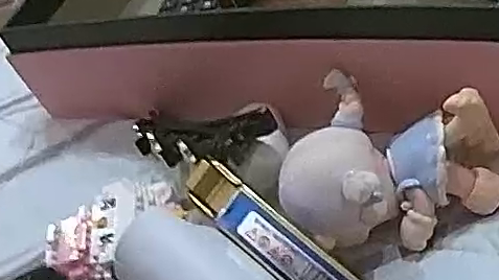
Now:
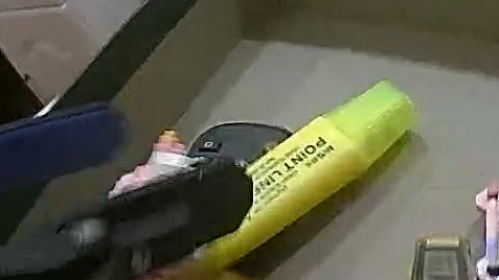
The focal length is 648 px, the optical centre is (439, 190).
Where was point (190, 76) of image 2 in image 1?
out of view
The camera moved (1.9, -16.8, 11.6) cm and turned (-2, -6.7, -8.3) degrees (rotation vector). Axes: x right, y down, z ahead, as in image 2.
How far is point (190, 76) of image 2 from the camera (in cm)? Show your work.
In image 1: out of view, so can't triangulate
Depth ≈ 27.2 cm
